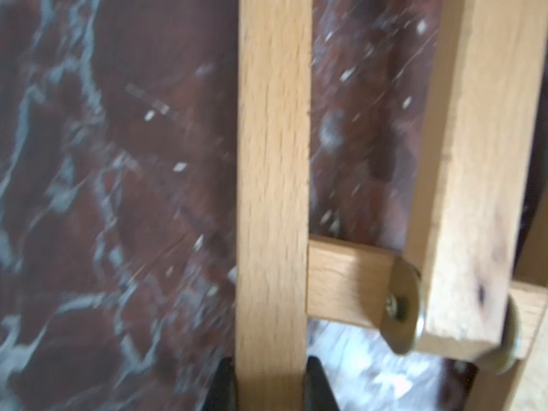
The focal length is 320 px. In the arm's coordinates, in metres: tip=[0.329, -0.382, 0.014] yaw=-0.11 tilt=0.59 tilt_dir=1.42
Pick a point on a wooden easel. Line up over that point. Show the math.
Wooden easel: pixel (447, 300)
Going straight down, the gripper lands at: (269, 374)
Offset right in the image ≈ 0.037 m
Offset up in the image ≈ 0.025 m
Image right, in the arm's axes = (cos(yaw), sin(yaw)) = (cos(-0.11), sin(-0.11)) = (0.994, -0.110)
Image up, in the arm's axes = (-sin(yaw), cos(yaw)) = (0.110, 0.994)
Move = offset right * image right + offset up * image up = 0.037 * (0.994, -0.110) + 0.025 * (0.110, 0.994) = (0.040, 0.021) m
Goal = tip + move = (0.329, -0.382) + (0.040, 0.021) = (0.369, -0.361) m
Length of the move = sqrt(0.040^2 + 0.021^2) = 0.045 m
Lined up to begin with (within 0.02 m)? 0.045 >= 0.02, so no
